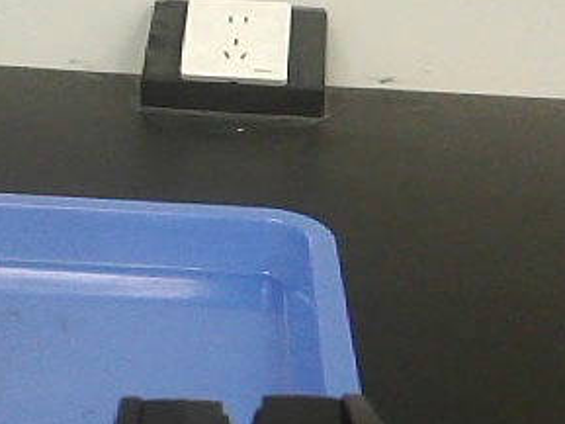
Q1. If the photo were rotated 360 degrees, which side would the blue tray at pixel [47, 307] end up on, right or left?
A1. Left

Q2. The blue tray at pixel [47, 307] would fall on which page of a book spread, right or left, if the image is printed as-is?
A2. Left

